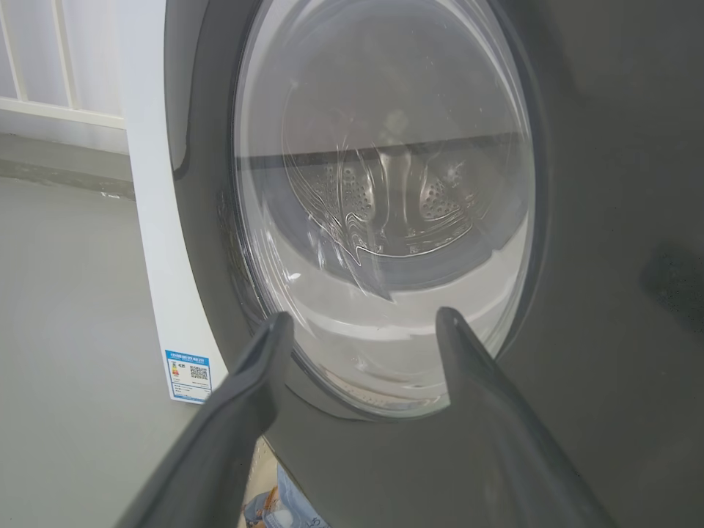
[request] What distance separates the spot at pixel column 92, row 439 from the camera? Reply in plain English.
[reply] 54.8 cm from the camera.
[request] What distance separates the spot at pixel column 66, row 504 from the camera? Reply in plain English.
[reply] 47.0 cm from the camera.
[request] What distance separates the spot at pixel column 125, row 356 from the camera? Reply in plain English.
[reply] 68.7 cm from the camera.
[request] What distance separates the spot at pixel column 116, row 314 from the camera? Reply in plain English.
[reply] 77.4 cm from the camera.
